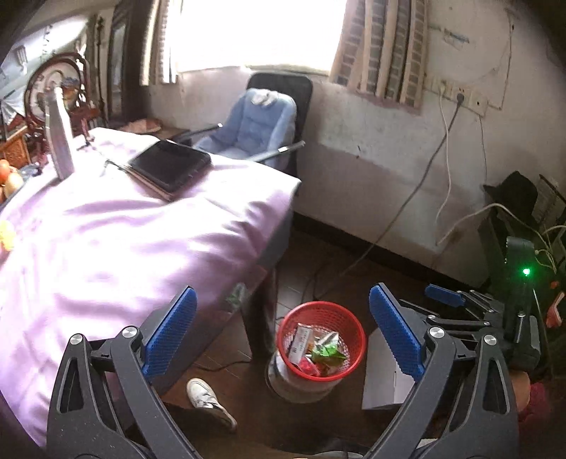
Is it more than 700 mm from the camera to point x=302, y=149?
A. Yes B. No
A.
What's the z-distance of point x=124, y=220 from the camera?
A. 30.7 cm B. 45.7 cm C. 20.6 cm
C.
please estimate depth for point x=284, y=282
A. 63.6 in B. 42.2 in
B.
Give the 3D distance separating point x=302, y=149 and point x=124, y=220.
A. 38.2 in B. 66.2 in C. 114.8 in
A.
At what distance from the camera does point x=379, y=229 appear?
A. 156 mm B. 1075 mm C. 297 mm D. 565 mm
B.
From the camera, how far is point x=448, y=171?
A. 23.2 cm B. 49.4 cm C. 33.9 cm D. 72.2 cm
D.
